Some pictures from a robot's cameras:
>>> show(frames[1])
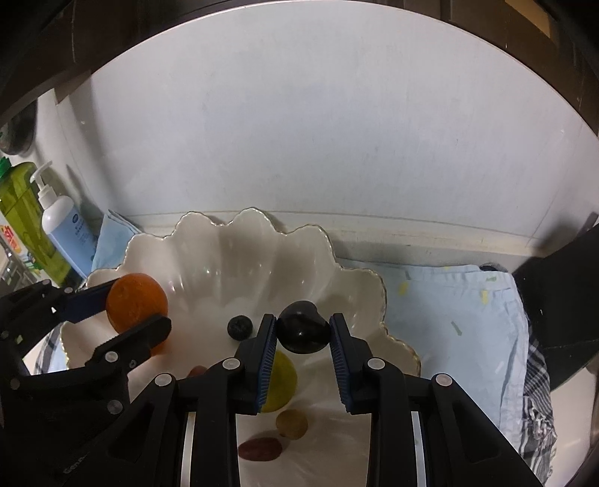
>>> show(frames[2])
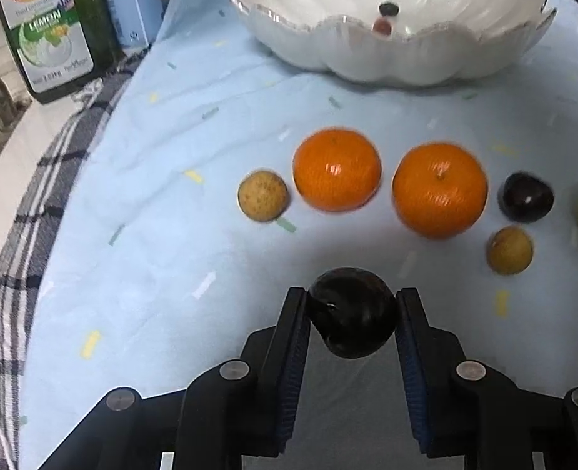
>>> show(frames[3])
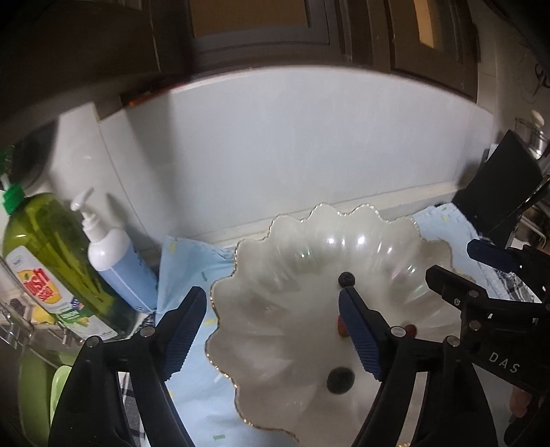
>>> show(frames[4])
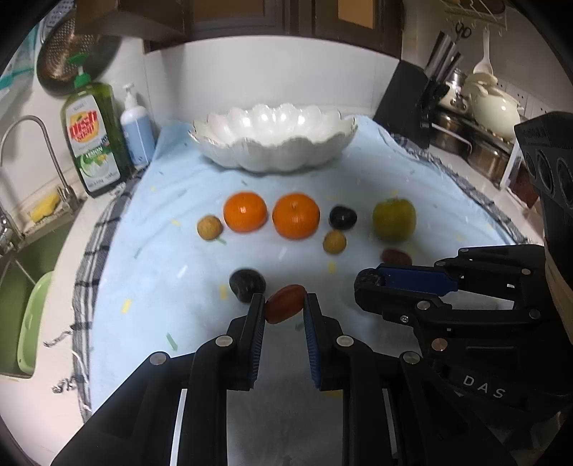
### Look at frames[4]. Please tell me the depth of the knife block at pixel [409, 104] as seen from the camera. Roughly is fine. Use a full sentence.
Judging by eye, the knife block at pixel [409, 104] is 16 inches from the camera.

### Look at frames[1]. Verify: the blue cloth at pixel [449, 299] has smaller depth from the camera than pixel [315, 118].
No.

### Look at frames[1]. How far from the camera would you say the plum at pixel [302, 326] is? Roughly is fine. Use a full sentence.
The estimated depth of the plum at pixel [302, 326] from the camera is 4 inches.

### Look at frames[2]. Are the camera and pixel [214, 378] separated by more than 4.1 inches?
No.

